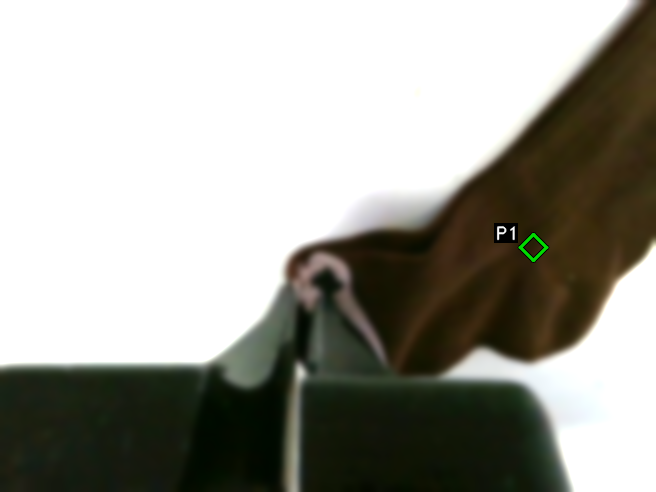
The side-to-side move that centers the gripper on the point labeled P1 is 9.3 cm right.
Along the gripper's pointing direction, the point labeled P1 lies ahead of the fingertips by 2.8 cm.
